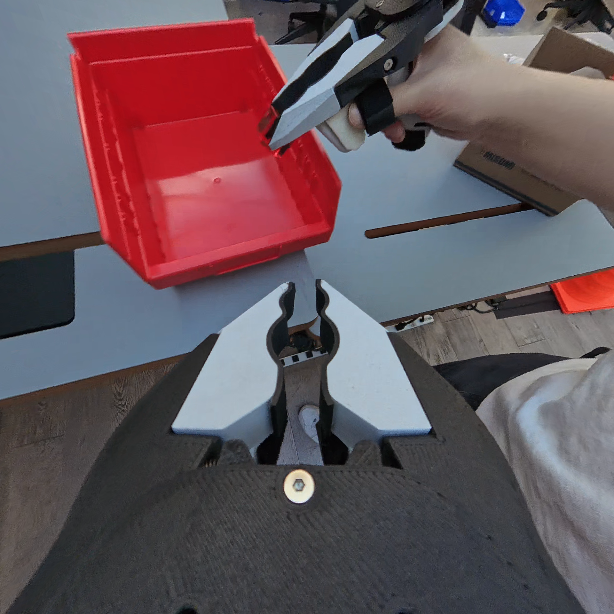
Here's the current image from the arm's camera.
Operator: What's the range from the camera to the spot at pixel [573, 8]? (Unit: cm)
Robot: 232.3
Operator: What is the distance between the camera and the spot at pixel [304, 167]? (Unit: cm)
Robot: 30.4
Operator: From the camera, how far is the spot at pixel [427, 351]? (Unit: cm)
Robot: 121.7
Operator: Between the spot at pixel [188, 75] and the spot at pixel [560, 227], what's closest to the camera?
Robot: spot at pixel [188, 75]
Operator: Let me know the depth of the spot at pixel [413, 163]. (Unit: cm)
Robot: 55.7
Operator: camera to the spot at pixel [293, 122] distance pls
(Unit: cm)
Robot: 19.8
